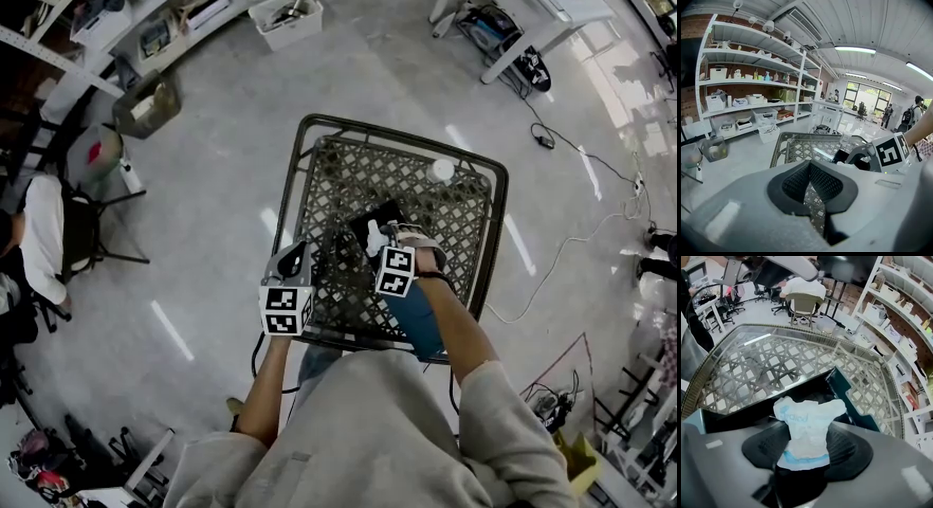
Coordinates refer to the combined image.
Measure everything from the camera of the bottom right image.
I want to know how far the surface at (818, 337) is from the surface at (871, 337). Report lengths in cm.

162.9 cm

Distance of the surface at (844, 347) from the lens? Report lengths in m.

Looks like 0.255 m.

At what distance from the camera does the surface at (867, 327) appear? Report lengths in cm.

Depth: 122.2 cm.

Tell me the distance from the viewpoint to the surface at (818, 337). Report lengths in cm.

Maybe 24.1 cm.

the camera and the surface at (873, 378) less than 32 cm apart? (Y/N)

Y

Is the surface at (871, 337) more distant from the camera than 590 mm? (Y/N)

Y

